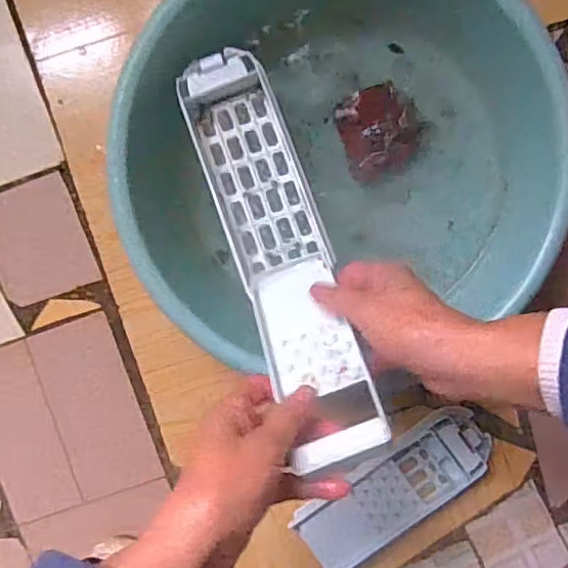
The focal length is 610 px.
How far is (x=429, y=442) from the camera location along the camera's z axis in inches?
21.33

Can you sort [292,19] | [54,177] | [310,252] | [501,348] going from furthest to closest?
[54,177] > [292,19] > [310,252] > [501,348]

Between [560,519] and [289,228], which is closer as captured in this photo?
[289,228]

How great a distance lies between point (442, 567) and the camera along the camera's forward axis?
0.56 m

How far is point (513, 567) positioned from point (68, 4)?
26.01 inches

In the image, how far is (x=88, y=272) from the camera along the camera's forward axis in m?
0.57

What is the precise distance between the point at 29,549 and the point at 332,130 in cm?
48.0

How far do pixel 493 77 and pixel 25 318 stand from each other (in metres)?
0.47

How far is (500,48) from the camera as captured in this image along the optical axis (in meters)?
0.49

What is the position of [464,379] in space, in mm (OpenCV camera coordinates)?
(98, 51, 324)

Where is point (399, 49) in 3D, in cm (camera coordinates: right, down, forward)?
(9.8, -19.9, 50.8)

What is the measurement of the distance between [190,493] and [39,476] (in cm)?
35.2

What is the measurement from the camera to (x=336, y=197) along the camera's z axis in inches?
20.87

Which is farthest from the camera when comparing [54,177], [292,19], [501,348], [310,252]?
[54,177]

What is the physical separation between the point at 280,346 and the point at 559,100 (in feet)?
0.86

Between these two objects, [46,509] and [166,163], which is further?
[46,509]

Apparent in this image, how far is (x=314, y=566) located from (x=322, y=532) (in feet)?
0.15

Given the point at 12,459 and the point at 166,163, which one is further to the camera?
the point at 12,459

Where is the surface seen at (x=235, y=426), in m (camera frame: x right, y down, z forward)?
(-0.026, 0.079, 0.344)

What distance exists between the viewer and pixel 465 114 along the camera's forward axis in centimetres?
51.3

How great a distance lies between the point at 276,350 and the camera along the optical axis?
1.342ft

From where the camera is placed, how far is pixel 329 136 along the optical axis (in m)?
0.52

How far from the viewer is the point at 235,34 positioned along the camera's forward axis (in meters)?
0.50
